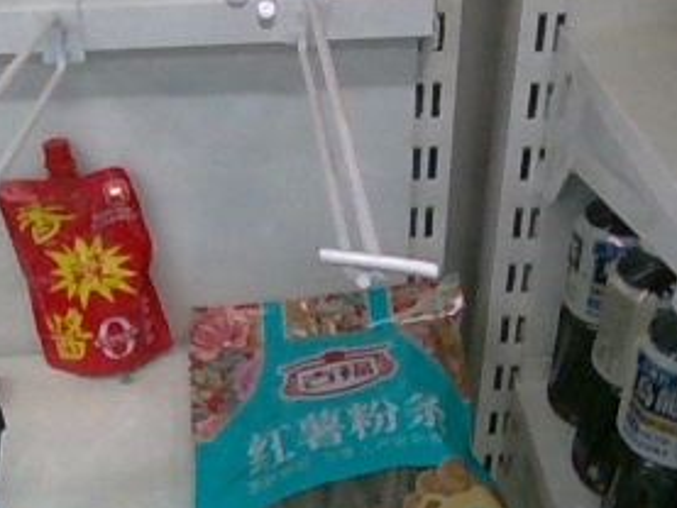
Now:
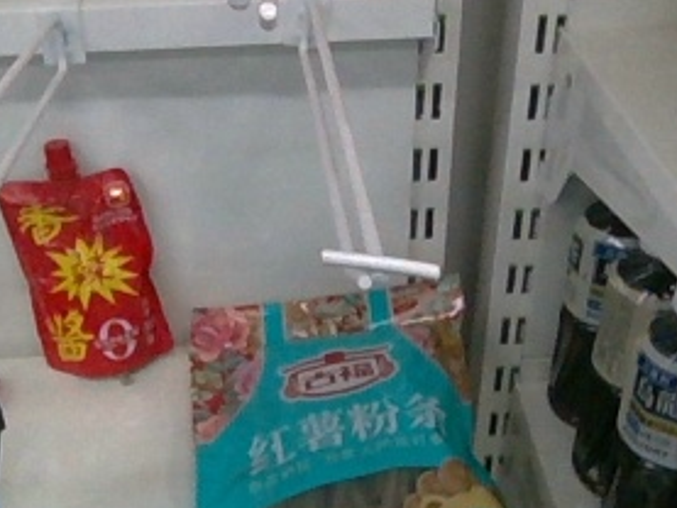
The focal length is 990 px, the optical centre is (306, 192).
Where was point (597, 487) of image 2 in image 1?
[596, 486]
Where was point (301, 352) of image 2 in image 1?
[300, 351]
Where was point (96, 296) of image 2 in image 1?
[95, 295]
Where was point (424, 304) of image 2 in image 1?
[423, 302]
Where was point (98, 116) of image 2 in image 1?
[97, 114]
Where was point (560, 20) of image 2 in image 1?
[560, 18]
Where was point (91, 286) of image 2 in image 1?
[90, 285]
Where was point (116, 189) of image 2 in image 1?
[115, 187]
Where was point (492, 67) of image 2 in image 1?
[492, 65]
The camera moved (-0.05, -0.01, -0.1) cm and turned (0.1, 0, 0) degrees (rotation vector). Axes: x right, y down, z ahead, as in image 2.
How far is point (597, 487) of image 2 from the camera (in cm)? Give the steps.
Same point in image 1: (596, 486)
Lens distortion: small
With the camera's turn undone = (596, 486) rotated by (-0.1, 0, 0) degrees = (596, 488)
Disparity in x = 596 − 597 = -1 px, too small to triangulate
Depth by eye ≈ 66.4 cm
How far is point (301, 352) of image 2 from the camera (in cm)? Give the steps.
Same point in image 1: (300, 351)
Lens distortion: small
With the camera's turn undone = (300, 351) rotated by (-0.1, 0, 0) degrees = (300, 353)
Disparity in x = 300 − 301 = -1 px, too small to triangulate
Depth by eye ≈ 67.6 cm
